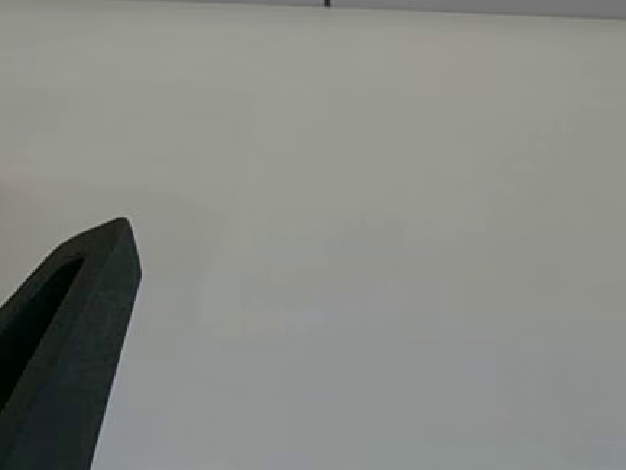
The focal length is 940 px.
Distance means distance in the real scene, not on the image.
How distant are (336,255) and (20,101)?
298 millimetres

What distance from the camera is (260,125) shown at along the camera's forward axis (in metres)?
0.652

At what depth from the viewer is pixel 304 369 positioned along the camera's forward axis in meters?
0.456

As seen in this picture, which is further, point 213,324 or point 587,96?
point 587,96

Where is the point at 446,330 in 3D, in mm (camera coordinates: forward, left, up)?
(473, -69, -49)

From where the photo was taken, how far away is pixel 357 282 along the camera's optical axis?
0.508m

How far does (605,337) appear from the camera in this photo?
46.1cm

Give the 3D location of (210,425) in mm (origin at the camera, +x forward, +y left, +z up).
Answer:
(429, 46, -87)

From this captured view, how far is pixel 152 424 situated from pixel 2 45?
0.452 m

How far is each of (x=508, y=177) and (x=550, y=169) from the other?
2.9 cm

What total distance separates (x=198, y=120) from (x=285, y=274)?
18.7 centimetres

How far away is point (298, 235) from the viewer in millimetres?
546

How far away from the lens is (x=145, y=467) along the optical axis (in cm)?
41.1

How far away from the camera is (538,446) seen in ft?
1.334

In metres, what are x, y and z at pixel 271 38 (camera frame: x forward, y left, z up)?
(0.772, 0.031, 0.158)

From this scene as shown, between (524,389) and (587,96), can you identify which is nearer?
(524,389)

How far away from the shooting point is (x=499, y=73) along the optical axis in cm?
70.6

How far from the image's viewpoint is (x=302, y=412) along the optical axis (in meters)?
0.432

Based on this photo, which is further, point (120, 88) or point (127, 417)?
point (120, 88)

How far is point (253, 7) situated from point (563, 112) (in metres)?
0.304

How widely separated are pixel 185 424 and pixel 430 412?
0.112 m
